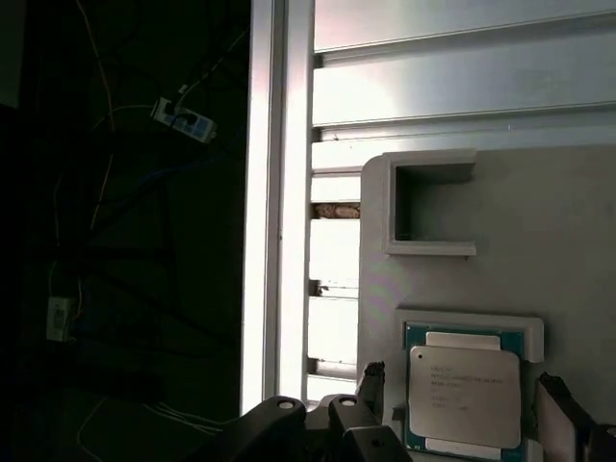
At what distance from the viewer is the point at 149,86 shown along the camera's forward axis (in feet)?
4.18

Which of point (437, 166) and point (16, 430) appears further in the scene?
point (16, 430)

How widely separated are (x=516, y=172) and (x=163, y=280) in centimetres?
119.2

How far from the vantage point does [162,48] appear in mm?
1253

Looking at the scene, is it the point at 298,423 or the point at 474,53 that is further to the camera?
the point at 474,53

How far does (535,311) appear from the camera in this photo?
0.15m

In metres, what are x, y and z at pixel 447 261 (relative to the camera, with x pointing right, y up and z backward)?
(0.063, -0.010, -0.170)

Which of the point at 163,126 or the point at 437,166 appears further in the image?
the point at 163,126

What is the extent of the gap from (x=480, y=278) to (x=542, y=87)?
0.274 feet

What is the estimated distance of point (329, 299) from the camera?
0.660ft

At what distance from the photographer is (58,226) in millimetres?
1382

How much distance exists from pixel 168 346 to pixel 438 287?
3.830 ft

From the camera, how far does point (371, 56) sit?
7.80 inches

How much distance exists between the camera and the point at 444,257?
171 millimetres

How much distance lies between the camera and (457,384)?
15.7cm

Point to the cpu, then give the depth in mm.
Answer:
(466, 397), 154 mm

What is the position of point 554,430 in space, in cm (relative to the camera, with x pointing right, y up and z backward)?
(7.8, -6.0, -11.8)

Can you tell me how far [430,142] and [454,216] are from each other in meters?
0.04
